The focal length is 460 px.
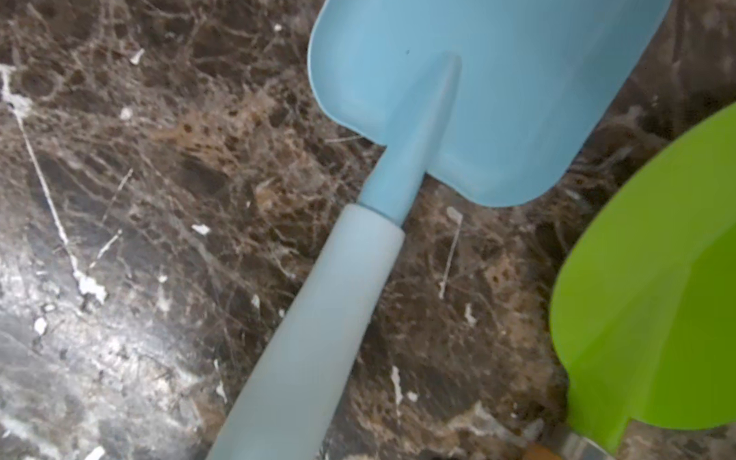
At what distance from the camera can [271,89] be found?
12.0cm

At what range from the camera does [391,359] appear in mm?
135

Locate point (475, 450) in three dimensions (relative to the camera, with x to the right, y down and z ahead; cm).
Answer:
(3.1, 6.1, 14.4)

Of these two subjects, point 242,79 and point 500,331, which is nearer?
point 242,79

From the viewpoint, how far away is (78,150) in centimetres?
11.1

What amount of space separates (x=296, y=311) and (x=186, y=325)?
35 millimetres

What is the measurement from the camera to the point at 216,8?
0.114 metres

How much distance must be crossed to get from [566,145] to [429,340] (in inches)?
2.37

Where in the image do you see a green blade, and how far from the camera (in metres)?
(707, 277), 0.145 metres

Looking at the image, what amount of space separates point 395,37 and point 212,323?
0.086 meters

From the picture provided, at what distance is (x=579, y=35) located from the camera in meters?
0.121

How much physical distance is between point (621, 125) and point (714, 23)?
35mm

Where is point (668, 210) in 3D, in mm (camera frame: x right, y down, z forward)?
(78, -5, 136)

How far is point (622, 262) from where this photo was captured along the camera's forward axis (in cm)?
13.8

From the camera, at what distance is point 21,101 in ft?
0.351

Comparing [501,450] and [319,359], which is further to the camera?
[501,450]

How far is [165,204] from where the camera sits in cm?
11.7
